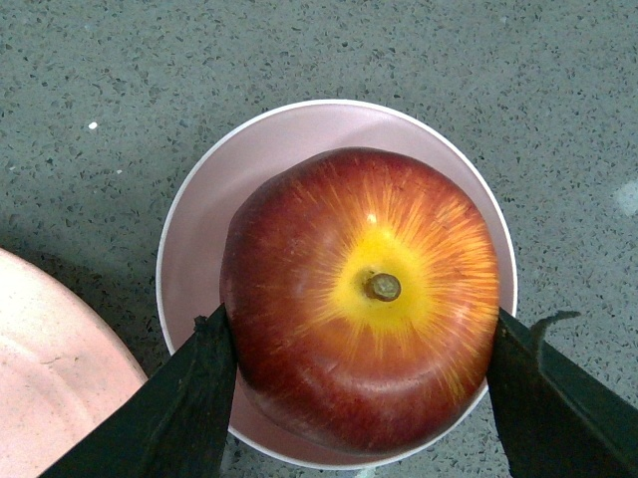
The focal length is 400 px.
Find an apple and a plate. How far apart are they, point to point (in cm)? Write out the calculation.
Apple: at (360, 278), depth ≈ 8.5 cm
Plate: at (70, 372), depth ≈ 13.7 cm
Difference across the image ≈ 10.2 cm
Depth difference = 13.7 − 8.5 = 5.2 cm
Straight-line distance = √(difference across the image² + depth difference²) = √(10.2² + 5.2²) = 11.4 cm
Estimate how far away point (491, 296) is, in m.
0.09
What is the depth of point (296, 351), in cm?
8.1
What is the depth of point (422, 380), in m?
0.08
